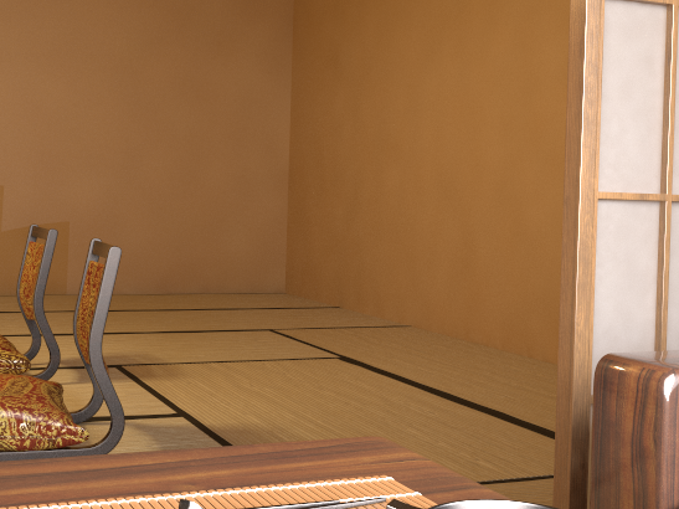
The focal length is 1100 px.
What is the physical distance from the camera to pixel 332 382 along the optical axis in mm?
4082

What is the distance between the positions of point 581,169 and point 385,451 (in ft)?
2.70

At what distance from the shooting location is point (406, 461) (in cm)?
80

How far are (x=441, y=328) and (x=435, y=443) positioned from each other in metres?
2.55

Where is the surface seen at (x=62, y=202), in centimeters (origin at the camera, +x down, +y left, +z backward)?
(-33, 178, -710)

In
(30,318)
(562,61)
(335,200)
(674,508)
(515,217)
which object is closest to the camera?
(674,508)

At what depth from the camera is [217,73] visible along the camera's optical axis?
7449mm

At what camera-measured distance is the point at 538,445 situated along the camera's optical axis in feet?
10.3

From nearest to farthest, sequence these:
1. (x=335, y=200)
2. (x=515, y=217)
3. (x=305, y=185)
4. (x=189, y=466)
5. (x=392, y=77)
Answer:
(x=189, y=466), (x=515, y=217), (x=392, y=77), (x=335, y=200), (x=305, y=185)

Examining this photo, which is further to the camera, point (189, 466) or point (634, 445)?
point (634, 445)

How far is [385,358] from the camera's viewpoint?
475cm

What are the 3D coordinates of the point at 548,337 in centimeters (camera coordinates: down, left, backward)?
(36, -91, -477)

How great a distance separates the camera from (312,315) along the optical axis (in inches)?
249

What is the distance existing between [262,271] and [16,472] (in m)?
6.93

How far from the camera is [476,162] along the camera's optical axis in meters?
5.34

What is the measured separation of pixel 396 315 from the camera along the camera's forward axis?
613 cm

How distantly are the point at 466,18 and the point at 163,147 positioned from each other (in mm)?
2661

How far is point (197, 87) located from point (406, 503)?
6904mm

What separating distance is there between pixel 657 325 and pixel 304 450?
95cm

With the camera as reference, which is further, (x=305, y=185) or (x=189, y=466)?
(x=305, y=185)

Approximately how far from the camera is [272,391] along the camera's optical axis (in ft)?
12.7

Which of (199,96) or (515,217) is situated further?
(199,96)

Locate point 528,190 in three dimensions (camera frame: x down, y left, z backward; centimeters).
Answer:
(-29, -85, -492)
